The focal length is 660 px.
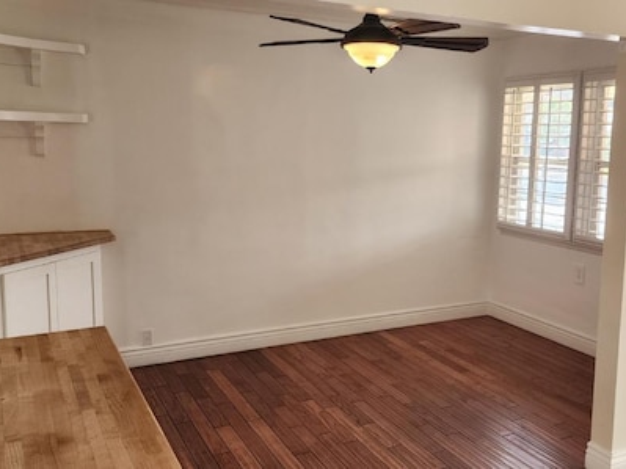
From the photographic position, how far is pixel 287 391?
13.2ft

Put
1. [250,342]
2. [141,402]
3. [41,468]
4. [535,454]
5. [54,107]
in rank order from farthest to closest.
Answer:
[250,342] → [54,107] → [535,454] → [141,402] → [41,468]

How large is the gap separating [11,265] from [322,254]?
7.26ft

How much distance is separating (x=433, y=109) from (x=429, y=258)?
1.20 meters

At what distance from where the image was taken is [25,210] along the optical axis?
4063 mm

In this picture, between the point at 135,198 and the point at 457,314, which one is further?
the point at 457,314

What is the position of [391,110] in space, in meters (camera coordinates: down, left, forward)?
(-0.94, -0.60, 4.99)

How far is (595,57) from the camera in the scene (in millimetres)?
4299

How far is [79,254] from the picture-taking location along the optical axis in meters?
3.86

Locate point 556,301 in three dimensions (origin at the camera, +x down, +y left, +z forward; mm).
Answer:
(512, -1841, 4871)

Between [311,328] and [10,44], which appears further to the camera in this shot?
[311,328]

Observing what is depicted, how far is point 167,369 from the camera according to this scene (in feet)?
14.5

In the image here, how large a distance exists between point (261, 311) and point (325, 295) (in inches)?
20.0

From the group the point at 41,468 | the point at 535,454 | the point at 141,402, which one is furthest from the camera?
the point at 535,454

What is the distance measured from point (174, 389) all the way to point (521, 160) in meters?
3.08

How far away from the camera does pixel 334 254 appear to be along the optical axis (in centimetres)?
498

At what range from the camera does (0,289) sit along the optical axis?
10.6 feet

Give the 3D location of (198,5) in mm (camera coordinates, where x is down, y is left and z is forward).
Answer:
(-1434, 709, 4248)

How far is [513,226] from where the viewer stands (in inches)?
207

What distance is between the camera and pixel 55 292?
3.64 m

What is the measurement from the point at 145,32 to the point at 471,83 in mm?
2519

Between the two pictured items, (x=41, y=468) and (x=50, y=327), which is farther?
(x=50, y=327)

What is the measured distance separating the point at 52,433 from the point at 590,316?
4010 millimetres
